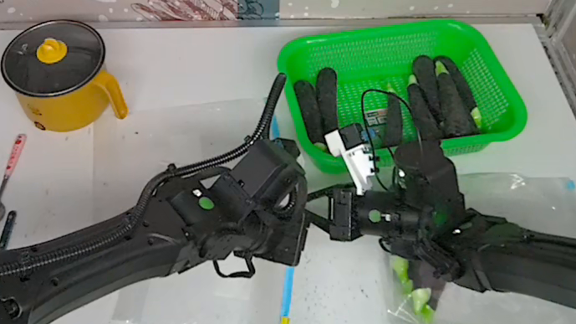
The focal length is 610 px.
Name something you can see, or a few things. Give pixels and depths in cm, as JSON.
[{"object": "eggplant in basket", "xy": [461, 115], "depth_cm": 101.4}]
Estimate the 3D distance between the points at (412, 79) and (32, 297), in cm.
81.9
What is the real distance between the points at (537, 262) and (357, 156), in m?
0.27
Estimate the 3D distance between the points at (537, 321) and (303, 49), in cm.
53.8
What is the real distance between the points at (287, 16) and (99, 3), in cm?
38.7
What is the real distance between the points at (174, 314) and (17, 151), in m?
0.40
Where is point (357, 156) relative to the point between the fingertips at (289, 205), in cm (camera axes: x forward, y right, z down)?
-3.9, 8.6, -7.2
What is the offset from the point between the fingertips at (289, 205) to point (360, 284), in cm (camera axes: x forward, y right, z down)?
4.9, 10.9, 12.5
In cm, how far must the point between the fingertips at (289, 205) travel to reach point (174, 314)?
22.7
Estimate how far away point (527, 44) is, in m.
1.24
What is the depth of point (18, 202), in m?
0.99
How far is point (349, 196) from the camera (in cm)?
75.4
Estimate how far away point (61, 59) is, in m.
1.01
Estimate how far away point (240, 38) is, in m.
1.25
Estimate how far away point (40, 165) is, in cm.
102.4
